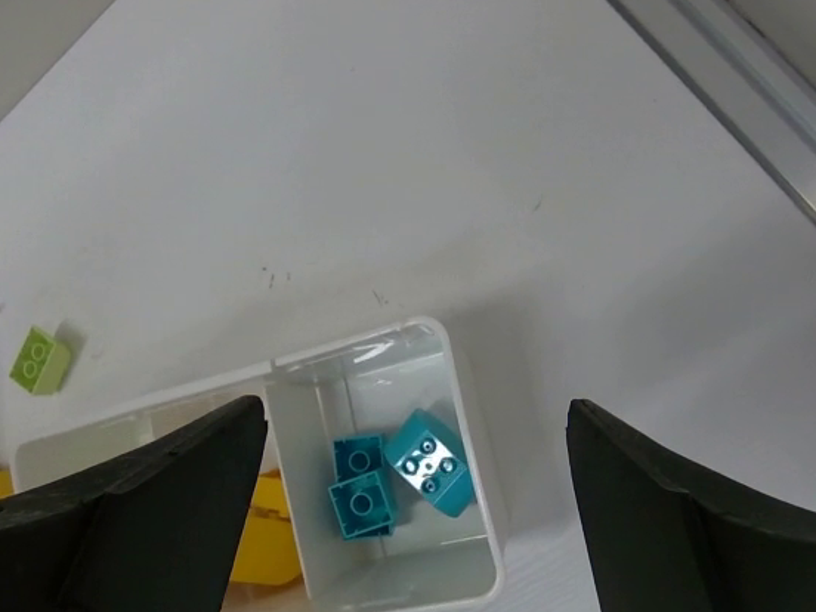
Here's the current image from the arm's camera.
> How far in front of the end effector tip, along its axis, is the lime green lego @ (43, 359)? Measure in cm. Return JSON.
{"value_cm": 20.0}
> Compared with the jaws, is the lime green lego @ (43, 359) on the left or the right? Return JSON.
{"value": "left"}
